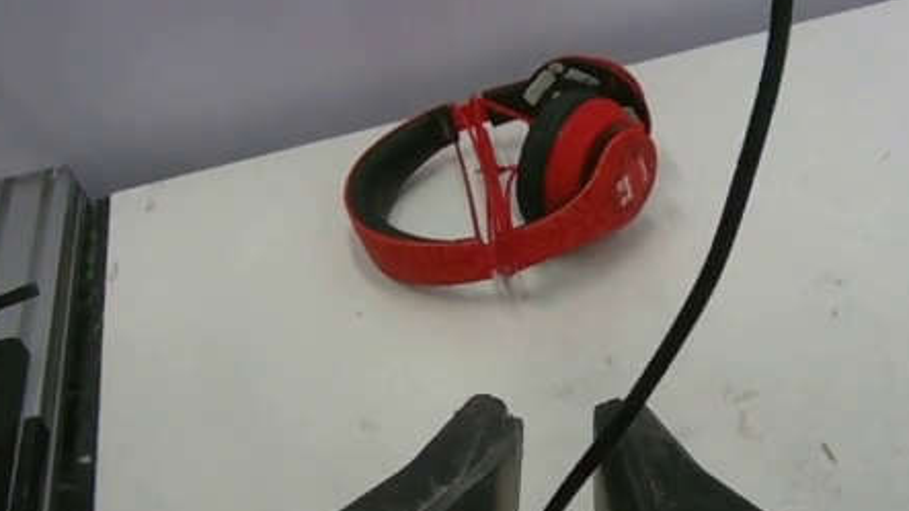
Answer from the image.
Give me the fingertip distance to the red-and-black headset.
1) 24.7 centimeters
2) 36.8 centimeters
2
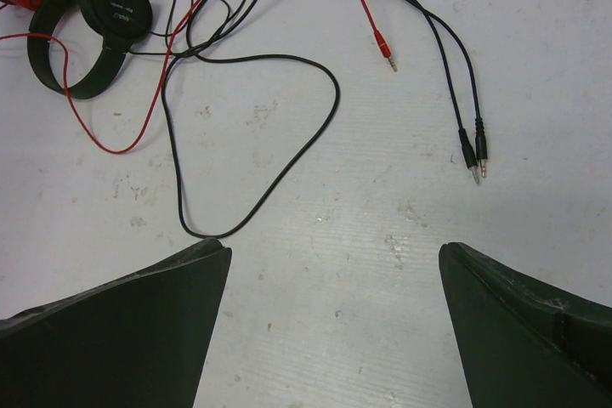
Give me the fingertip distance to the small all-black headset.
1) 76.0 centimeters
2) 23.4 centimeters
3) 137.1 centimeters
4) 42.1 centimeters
4
